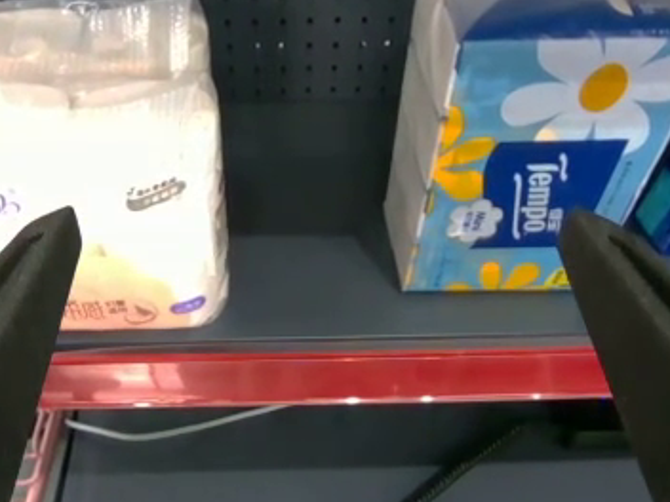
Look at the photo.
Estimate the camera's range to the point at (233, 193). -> 0.512 metres
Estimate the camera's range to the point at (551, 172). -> 0.380 metres
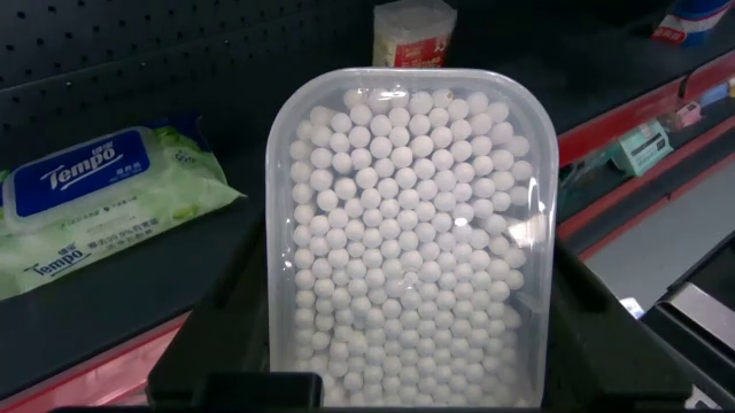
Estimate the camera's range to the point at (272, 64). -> 0.487 metres
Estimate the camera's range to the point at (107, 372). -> 0.272 metres
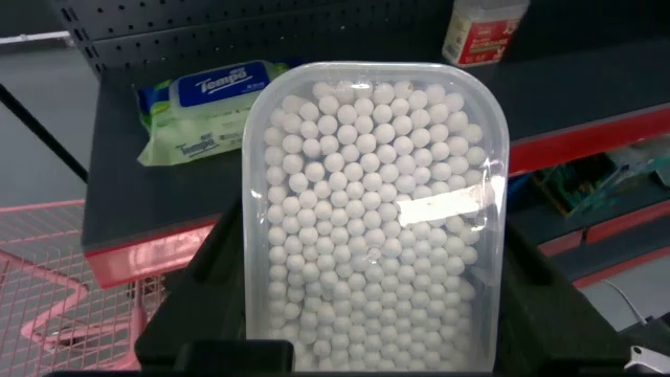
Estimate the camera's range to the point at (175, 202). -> 0.336 metres
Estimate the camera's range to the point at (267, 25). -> 0.504 metres
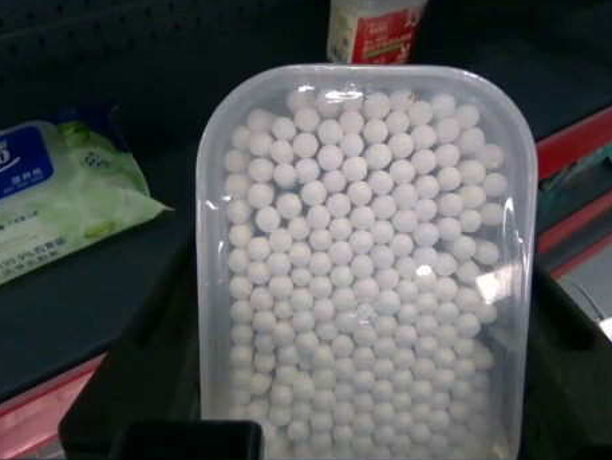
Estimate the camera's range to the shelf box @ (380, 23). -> 0.397 metres
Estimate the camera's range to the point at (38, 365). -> 0.276 metres
